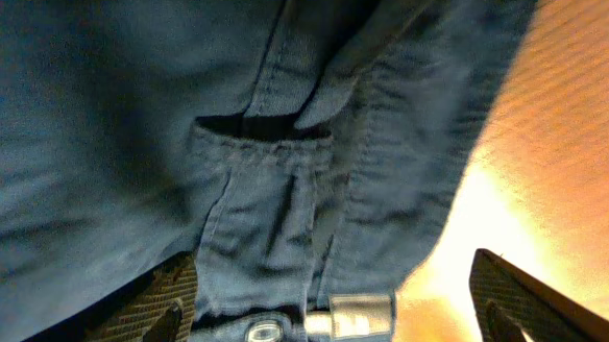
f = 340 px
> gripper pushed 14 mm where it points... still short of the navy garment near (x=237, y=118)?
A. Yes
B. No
A.
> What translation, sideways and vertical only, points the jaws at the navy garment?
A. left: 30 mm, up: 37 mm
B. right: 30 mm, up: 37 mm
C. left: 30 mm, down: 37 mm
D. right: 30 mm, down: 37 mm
A.
